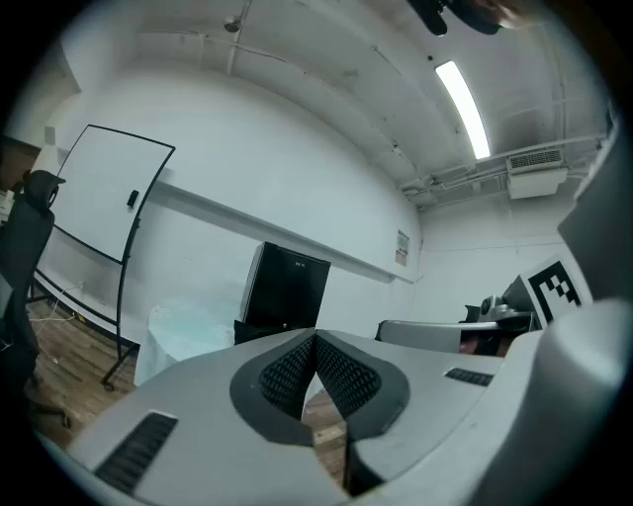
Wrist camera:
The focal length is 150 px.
The distance between the lens and the spot at pixel [327, 309] is 1.63m.
From the look of it, the spot at pixel [342, 264] is 1.77m from the camera.
The estimated depth of the spot at pixel [327, 126] from the camera is 1.60m.
The range from the camera to the spot at pixel [393, 288] is 2.24m.
When the spot at pixel [392, 209] and the spot at pixel [274, 144] are compared by distance to the camera, the closer is the spot at pixel [274, 144].
From the lens, the spot at pixel [448, 247] is about 2.12m away.
